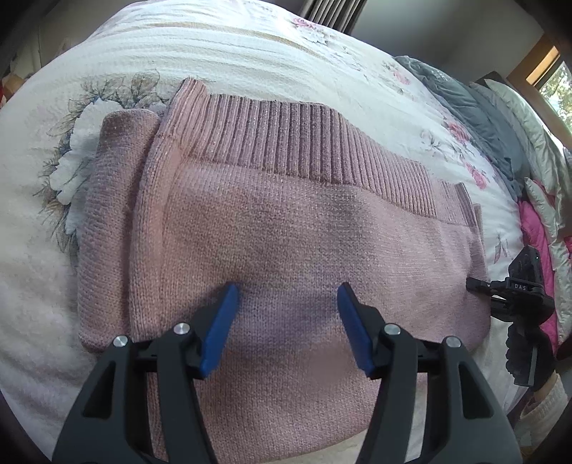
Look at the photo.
Input: Guess how far point 414,367 is from the lens.
[1] 0.030 meters
[2] 0.016 meters
[3] 0.054 meters
Output: 3
Input: Which one is more distant from the lens: point 459,282 or point 257,368?
[1] point 459,282
[2] point 257,368
Output: 1
Input: Which is closest to the camera between point 162,285 and point 411,322?
[1] point 411,322
[2] point 162,285
Output: 2
Input: depth of point 264,386
[1] 0.099 meters
[2] 0.063 meters
Output: 1
Input: Depth reading at point 209,353?
[1] 0.027 meters
[2] 0.043 meters
[3] 0.069 meters
[4] 0.111 meters
Output: 3
